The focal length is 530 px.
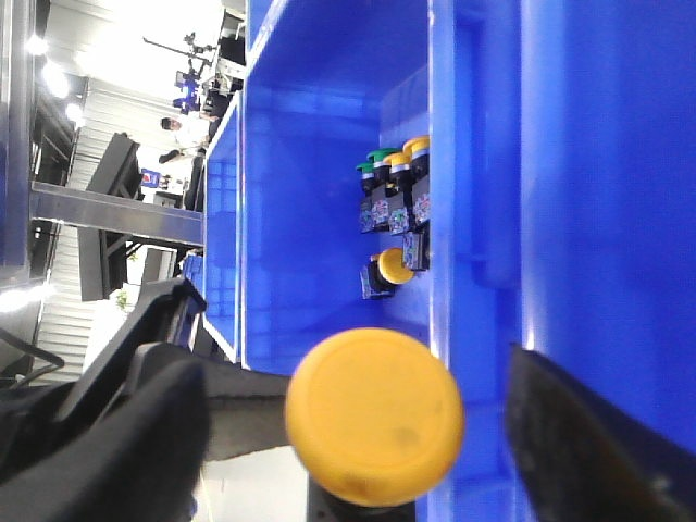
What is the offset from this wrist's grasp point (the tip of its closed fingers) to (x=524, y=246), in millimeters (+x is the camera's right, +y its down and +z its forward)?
(48, -33, 35)

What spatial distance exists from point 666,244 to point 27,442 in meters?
0.183

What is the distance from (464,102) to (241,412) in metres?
0.128

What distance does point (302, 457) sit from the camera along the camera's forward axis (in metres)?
0.107

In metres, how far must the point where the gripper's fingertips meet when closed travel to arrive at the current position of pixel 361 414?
0.008

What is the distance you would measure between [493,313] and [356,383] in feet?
0.288

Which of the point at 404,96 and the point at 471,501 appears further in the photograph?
the point at 404,96

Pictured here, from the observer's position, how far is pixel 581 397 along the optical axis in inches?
3.57

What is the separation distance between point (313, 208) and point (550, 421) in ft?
1.668

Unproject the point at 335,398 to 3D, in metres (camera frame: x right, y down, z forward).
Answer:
(-0.002, 0.031, 0.111)

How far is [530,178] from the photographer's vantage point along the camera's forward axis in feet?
0.495

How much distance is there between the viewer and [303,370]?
0.117 metres

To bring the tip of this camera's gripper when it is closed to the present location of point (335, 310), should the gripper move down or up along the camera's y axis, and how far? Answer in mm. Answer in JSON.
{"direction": "down", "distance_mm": 36}

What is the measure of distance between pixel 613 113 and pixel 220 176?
903 mm

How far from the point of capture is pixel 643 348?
0.456 feet

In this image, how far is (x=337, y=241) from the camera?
59.6cm

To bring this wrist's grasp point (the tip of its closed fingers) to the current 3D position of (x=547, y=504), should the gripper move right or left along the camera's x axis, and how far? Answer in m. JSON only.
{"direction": "right", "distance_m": 0.034}

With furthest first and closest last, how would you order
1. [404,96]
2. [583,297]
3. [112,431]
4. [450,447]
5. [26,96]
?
[26,96], [404,96], [583,297], [450,447], [112,431]

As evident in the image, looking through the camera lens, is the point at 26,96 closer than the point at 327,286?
No

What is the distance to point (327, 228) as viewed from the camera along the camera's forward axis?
59.4 cm

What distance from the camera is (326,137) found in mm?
592

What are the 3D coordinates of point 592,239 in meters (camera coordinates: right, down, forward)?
(0.063, -0.002, 0.137)

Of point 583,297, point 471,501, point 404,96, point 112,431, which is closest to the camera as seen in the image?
point 112,431

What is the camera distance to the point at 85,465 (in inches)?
2.97

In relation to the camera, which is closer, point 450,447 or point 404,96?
point 450,447

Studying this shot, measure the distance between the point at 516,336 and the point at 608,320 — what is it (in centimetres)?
5.3

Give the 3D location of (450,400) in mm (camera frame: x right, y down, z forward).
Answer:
(22, 32, 112)
